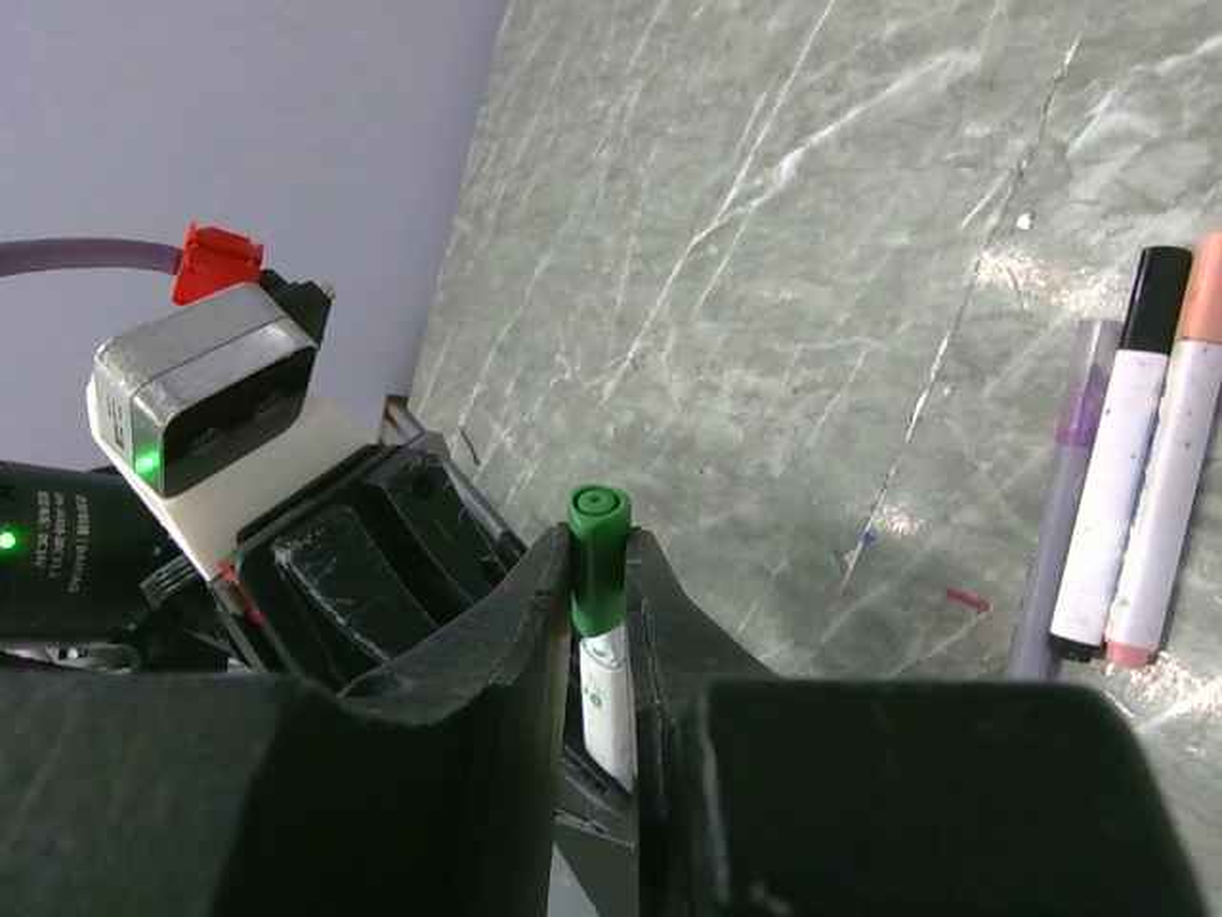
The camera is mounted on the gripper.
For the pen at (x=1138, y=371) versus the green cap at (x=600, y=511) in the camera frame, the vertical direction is up.
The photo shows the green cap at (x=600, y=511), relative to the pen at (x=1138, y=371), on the left.
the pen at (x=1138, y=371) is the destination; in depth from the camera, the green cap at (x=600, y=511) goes farther
